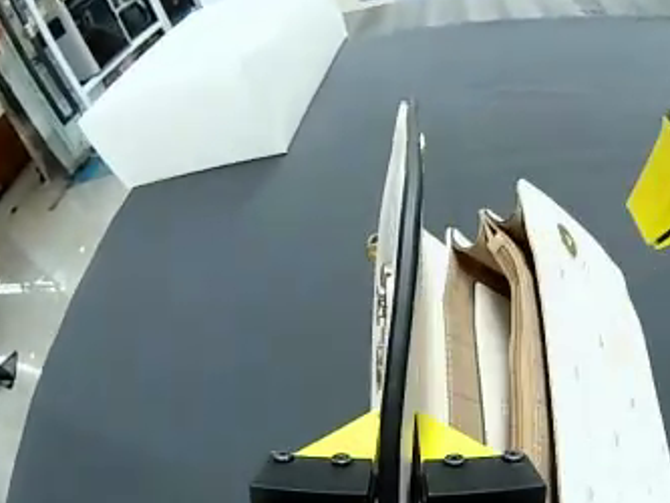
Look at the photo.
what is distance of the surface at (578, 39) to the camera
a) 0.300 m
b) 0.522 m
b
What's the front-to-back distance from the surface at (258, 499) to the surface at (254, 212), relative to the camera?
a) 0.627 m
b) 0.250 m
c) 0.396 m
c
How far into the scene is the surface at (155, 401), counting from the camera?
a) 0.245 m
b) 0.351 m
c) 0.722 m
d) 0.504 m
b
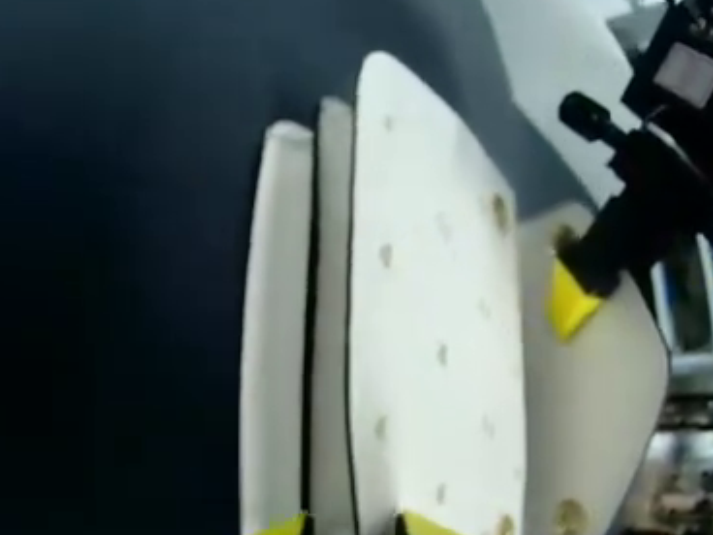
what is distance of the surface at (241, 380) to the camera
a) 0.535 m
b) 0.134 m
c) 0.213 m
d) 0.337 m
b
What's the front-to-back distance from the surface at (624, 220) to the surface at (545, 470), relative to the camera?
0.025 m
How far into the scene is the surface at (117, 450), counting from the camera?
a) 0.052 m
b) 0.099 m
b
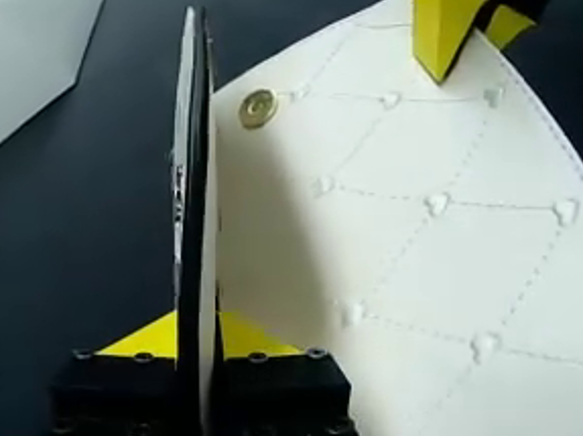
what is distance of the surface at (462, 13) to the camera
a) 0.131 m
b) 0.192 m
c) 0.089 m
a
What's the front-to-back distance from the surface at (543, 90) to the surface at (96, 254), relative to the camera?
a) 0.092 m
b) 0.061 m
a
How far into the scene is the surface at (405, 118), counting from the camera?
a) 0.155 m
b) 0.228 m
a
